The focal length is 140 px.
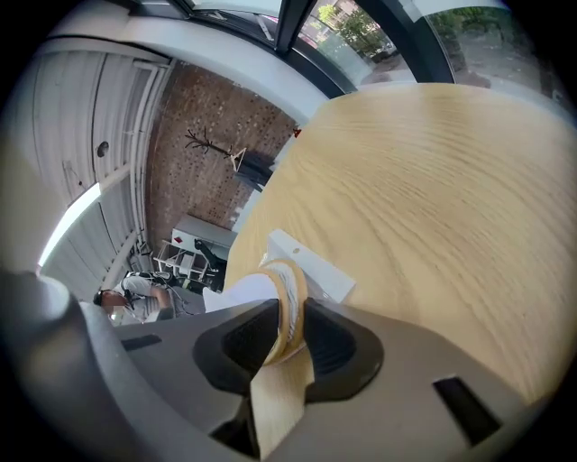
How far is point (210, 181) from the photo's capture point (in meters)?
2.27

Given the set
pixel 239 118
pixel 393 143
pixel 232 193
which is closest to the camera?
pixel 393 143

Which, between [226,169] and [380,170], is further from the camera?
[226,169]

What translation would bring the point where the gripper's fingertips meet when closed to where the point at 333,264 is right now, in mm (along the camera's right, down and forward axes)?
(43, -26, 2)

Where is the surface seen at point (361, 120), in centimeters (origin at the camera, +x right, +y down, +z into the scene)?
(9.2, -14.3, 13.3)

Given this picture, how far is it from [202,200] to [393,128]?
312.7 centimetres

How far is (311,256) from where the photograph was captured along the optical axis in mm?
132

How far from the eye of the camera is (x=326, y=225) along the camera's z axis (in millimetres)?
131

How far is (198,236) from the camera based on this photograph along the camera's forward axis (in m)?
2.44

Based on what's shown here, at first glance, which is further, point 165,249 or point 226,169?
point 165,249

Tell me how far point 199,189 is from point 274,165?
1544mm

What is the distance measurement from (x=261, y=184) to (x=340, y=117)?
2182 mm

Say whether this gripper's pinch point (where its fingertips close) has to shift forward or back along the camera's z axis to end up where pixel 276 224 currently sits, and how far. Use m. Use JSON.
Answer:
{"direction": "forward", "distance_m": 0.127}

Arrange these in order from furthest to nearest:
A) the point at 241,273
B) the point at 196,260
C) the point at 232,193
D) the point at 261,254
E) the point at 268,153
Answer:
the point at 196,260, the point at 232,193, the point at 268,153, the point at 241,273, the point at 261,254

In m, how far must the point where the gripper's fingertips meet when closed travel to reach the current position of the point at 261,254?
0.14

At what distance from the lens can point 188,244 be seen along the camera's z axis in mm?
2480

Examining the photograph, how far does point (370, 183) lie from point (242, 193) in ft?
9.07

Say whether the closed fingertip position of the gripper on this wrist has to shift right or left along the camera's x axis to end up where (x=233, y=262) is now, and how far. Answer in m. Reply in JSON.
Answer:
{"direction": "left", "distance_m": 0.183}

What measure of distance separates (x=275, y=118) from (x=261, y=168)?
2.661ft

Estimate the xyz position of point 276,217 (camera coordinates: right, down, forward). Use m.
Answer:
(-0.025, -0.026, 0.243)

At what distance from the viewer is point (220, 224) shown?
298.9 centimetres

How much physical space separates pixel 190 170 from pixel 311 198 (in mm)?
2827

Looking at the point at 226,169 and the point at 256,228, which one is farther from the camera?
the point at 226,169

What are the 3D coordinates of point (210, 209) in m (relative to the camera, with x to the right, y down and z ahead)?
(-1.725, -0.488, 2.682)

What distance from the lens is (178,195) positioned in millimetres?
2287

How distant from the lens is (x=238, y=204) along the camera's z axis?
2.72m

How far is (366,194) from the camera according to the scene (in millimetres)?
103
